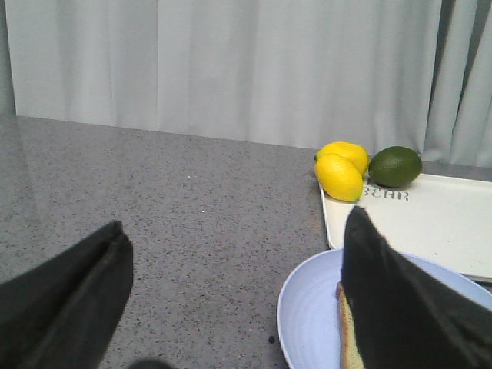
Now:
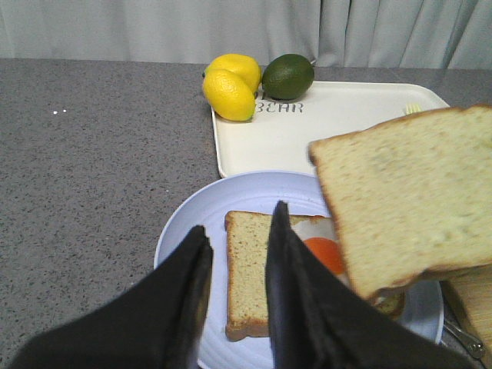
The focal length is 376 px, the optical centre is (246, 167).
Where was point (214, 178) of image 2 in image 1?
[322, 249]
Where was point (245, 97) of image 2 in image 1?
[355, 180]
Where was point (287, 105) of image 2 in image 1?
[392, 192]
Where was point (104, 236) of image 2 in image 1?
[228, 284]
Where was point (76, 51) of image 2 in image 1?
[206, 130]
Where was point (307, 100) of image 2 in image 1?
[413, 190]
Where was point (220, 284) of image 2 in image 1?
[332, 347]
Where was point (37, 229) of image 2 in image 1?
[174, 268]
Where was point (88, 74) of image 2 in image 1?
[214, 148]
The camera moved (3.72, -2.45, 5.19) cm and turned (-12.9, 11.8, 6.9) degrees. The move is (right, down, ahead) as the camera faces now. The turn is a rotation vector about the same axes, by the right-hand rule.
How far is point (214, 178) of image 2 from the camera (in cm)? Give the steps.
In image 1: (322, 249)
Lens distortion: small
Without the rotation = (322, 249) rotated by (12.9, -11.8, -6.9) degrees = (247, 157)
Parallax in x = 247 - 214 = 33 px
Pixels from centre = 247 - 246 = 1 px
Depth = (focal length * move right - pixels from centre * move ahead) / parallax = (376 * 3.72 - 1 * 5.19) / 33 = (1398.72 - 5.19) / 33 = 1393.53 / 33 = 42.2 cm
